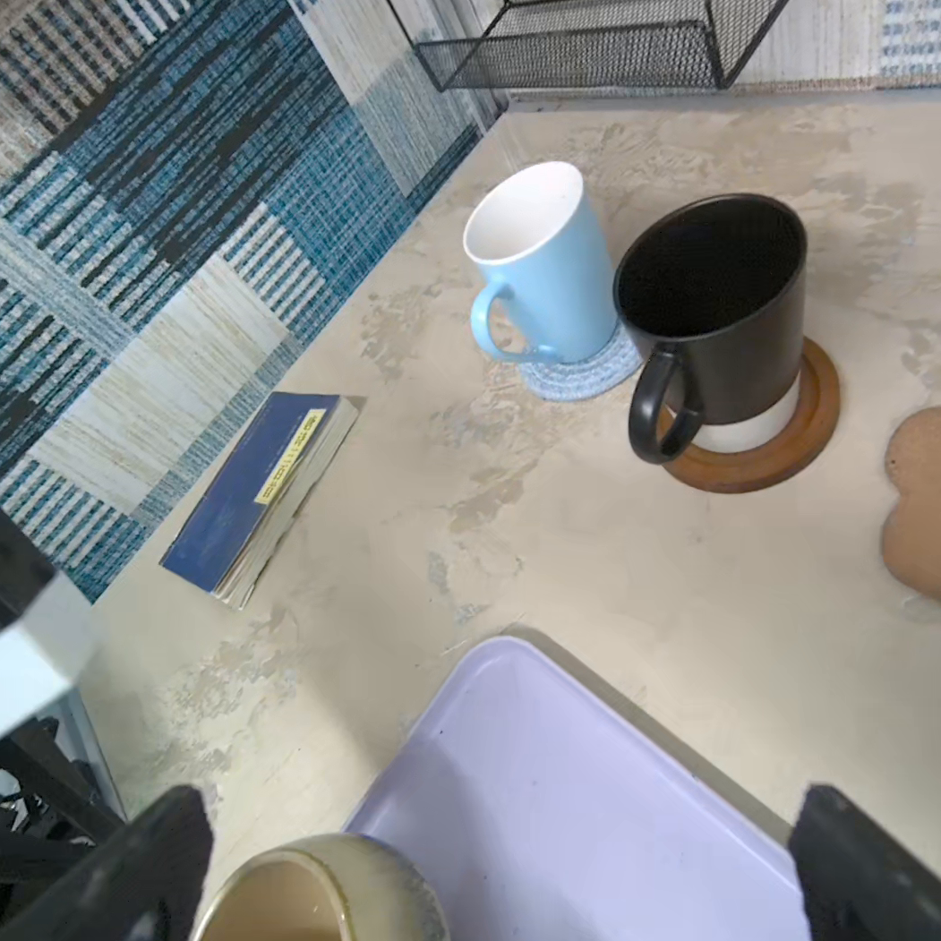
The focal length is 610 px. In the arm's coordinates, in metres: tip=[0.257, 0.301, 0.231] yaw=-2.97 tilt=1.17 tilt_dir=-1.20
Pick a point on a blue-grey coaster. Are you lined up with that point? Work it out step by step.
Blue-grey coaster: pixel (583, 378)
Where the gripper would land if it went straight down: (721, 922)
Offset right in the picture ≈ -0.024 m
Offset up in the picture ≈ 0.301 m
Picture right, in the arm's axes = (cos(yaw), sin(yaw)) = (cos(-2.97), sin(-2.97)) = (-0.985, -0.171)
Picture up, in the arm's axes = (-sin(yaw), cos(yaw)) = (0.171, -0.985)
Move = offset right · picture right + offset up · picture up = -0.024 · (-0.985, -0.171) + 0.301 · (0.171, -0.985) = (0.075, -0.292) m
Target = tip + move = (0.257, 0.301) + (0.075, -0.292) = (0.332, 0.009) m
Distance to move = √(0.075² + (-0.292)²) = 0.301 m
Lined up (within 0.02 m)? 0.301 ≥ 0.02, so no
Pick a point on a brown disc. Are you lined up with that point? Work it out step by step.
Brown disc: pixel (805, 420)
Where the gripper would land if it went straight down: (721, 922)
Offset right in the picture ≈ 0.097 m
Offset up in the picture ≈ 0.212 m
Picture right, in the arm's axes = (cos(yaw), sin(yaw)) = (cos(-2.97), sin(-2.97)) = (-0.985, -0.171)
Picture up, in the arm's axes = (-sin(yaw), cos(yaw)) = (0.171, -0.985)
Move = offset right · picture right + offset up · picture up = 0.097 · (-0.985, -0.171) + 0.212 · (0.171, -0.985) = (-0.059, -0.225) m
Target = tip + move = (0.257, 0.301) + (-0.059, -0.225) = (0.198, 0.076) m
Distance to move = √((-0.059)² + (-0.225)²) = 0.233 m
Lined up (within 0.02 m)? 0.233 ≥ 0.02, so no
